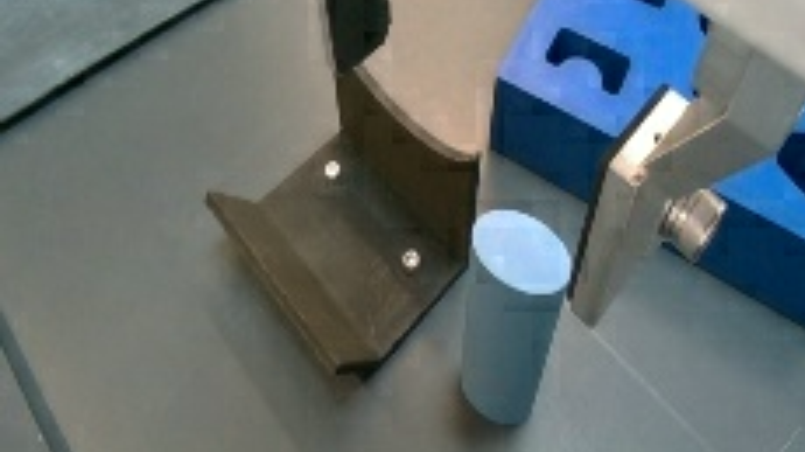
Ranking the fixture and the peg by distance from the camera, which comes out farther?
the fixture

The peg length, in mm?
100 mm

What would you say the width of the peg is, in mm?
40 mm

